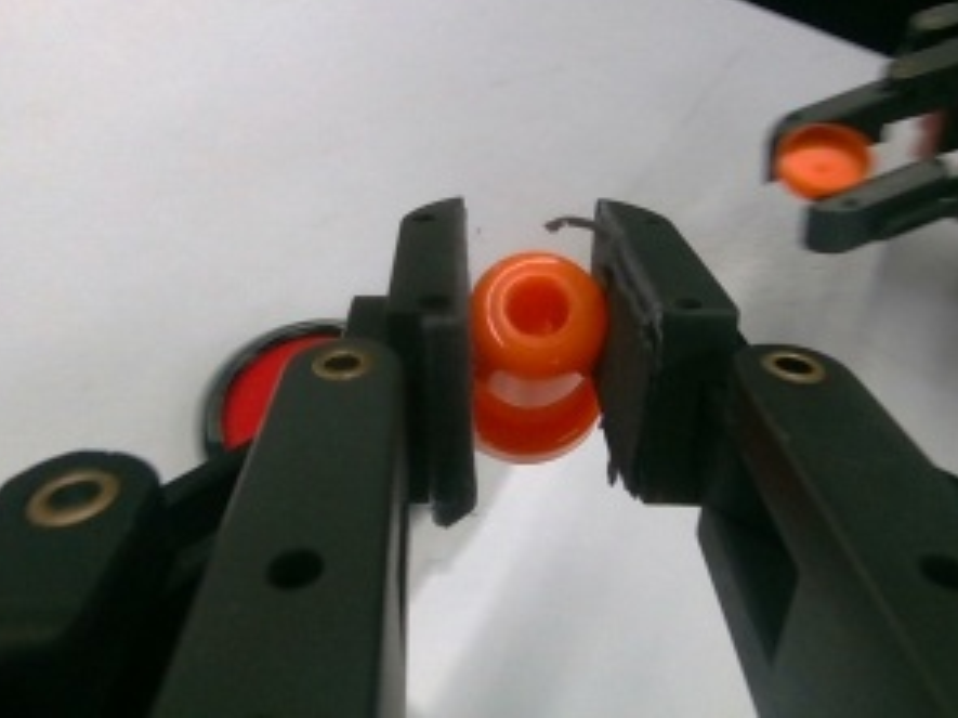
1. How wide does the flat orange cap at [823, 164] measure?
29mm
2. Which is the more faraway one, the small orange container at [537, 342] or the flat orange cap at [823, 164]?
the flat orange cap
